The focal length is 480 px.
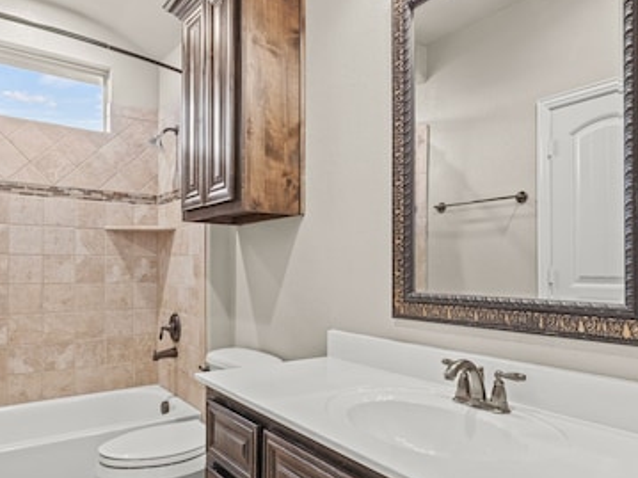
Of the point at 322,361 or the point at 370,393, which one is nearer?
the point at 370,393

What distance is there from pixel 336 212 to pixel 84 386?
218 cm

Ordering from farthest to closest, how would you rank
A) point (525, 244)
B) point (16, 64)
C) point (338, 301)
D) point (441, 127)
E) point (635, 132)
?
point (16, 64), point (338, 301), point (441, 127), point (525, 244), point (635, 132)

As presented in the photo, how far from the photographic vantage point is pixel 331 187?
1.81m

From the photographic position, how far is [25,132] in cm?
285

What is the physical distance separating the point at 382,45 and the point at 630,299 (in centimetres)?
108

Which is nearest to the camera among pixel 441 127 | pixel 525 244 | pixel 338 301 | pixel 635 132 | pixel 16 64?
pixel 635 132

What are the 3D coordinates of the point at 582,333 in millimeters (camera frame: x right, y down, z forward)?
(580, 211, 1051)

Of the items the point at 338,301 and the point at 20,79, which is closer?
the point at 338,301

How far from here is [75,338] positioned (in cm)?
293

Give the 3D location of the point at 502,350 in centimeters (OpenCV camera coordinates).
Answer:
(47, 29, 122)

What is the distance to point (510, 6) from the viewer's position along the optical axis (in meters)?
1.29

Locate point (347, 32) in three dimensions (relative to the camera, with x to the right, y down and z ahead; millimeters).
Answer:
(100, -728, 1758)

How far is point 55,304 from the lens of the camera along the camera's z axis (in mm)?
2886

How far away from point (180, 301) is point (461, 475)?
2441mm

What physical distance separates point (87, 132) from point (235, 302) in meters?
1.56

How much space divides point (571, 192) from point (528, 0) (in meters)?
0.51

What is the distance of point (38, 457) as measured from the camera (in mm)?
2120

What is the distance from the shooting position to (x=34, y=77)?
3.00 metres

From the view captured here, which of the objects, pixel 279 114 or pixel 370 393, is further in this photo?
pixel 279 114

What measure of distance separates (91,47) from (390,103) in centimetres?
240

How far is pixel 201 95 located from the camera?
2.07m

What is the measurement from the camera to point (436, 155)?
144 cm
